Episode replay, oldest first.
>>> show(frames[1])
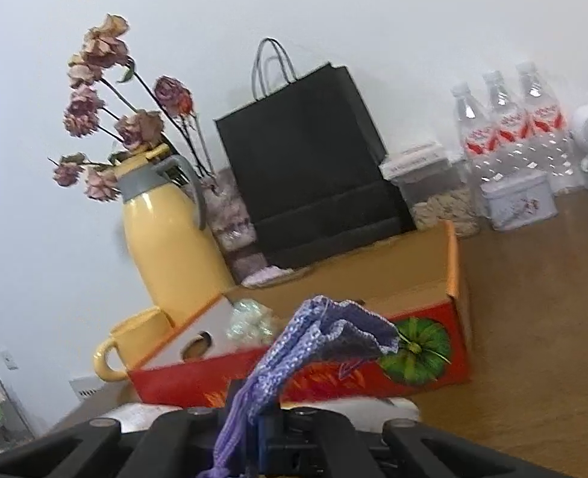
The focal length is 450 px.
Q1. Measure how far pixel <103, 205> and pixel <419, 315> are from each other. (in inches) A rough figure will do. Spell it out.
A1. Thirty-seven inches.

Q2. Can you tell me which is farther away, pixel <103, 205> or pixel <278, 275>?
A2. Pixel <103, 205>.

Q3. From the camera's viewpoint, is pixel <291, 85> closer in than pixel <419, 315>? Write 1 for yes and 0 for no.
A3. 0

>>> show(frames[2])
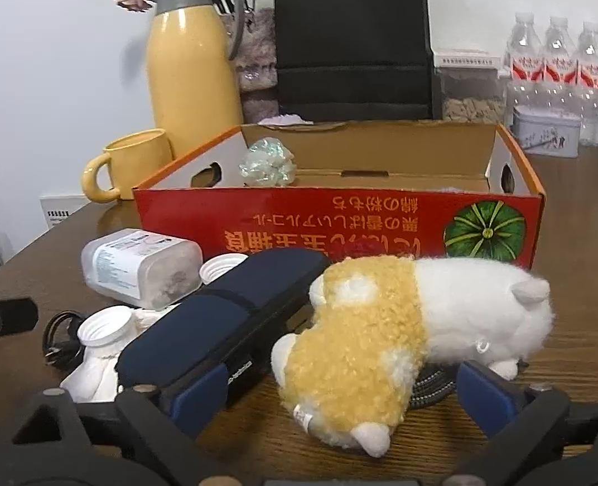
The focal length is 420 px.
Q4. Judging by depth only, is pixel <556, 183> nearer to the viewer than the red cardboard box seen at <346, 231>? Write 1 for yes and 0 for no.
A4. 0

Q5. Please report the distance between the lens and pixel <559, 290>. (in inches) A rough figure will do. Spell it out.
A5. Ten inches.

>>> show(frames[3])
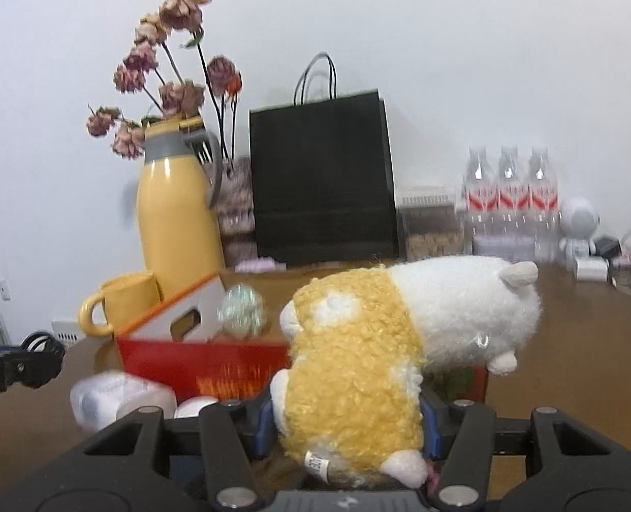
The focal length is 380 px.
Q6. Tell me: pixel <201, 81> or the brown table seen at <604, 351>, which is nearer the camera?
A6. The brown table seen at <604, 351>.

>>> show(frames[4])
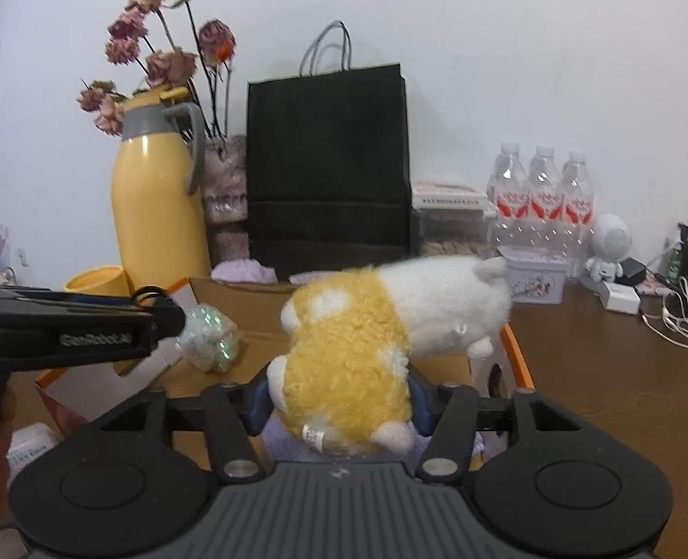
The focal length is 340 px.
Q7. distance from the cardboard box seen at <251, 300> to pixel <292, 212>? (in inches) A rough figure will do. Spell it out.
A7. Eight inches.

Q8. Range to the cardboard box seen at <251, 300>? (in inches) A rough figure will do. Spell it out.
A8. Fourteen inches.

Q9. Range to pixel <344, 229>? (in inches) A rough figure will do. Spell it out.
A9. Nineteen inches.

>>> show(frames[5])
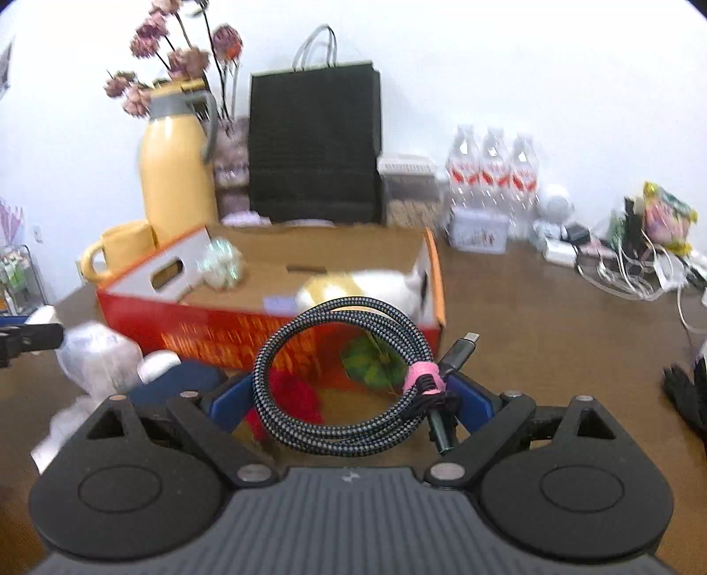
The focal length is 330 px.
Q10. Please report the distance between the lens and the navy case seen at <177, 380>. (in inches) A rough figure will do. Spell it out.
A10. Eight inches.

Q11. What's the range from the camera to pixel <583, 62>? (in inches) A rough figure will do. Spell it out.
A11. Seventeen inches.

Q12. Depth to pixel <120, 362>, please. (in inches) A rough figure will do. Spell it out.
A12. Nine inches.

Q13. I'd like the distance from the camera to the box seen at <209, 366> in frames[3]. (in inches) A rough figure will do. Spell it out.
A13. Eleven inches.

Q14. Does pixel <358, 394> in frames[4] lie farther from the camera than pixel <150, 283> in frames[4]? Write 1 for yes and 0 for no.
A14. 0

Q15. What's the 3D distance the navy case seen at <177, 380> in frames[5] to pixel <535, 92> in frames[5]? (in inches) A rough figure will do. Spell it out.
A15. Twenty-nine inches.

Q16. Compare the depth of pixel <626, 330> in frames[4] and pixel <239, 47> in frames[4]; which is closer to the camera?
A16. Pixel <626, 330> in frames[4].

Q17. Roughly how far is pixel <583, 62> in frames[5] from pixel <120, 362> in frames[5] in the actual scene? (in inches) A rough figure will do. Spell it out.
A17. Thirty-five inches.

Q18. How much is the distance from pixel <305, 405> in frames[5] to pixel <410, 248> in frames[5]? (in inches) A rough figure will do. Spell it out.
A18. Eleven inches.

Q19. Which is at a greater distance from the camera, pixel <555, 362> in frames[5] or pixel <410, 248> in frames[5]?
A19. Pixel <410, 248> in frames[5].

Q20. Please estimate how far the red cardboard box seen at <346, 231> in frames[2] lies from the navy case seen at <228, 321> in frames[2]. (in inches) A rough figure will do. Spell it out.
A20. Five inches.

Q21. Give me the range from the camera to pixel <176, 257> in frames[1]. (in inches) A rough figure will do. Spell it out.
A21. Twenty-seven inches.

